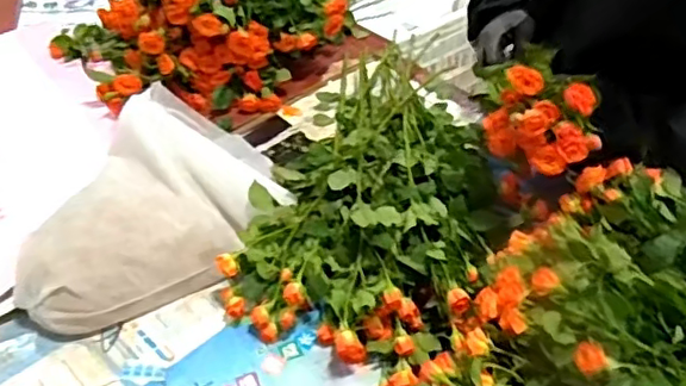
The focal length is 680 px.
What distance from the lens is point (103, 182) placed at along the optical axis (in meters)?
0.848

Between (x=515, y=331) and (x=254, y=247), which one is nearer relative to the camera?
(x=515, y=331)

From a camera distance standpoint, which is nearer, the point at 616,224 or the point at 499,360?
the point at 499,360

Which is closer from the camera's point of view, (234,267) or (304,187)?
(234,267)

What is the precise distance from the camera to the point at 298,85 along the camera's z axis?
118.1 cm

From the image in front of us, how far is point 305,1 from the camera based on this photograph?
1060mm

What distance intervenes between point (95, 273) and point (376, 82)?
1.835 feet

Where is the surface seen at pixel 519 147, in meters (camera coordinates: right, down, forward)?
(0.183, -0.047, 0.706)

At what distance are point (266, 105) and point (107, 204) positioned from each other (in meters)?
0.357

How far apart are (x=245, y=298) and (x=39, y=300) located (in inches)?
8.80

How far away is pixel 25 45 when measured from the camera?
1.221m

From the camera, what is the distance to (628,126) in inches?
30.38

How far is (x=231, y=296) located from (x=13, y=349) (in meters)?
0.246

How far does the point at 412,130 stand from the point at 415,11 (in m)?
1.496

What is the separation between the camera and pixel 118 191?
0.824 metres

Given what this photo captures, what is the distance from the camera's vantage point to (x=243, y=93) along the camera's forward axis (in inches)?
42.26

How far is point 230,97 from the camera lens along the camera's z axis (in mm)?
1069

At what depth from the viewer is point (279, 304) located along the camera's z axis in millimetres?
763

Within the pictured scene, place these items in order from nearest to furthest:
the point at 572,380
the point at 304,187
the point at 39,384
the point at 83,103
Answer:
the point at 572,380, the point at 39,384, the point at 304,187, the point at 83,103

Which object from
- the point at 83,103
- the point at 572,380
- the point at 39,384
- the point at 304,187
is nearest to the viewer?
the point at 572,380

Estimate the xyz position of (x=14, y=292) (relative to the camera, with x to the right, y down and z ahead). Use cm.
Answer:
(-36.9, 11.2, 76.6)

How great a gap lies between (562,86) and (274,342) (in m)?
0.412

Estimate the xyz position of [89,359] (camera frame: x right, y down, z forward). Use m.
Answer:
(-0.278, 0.183, 0.749)
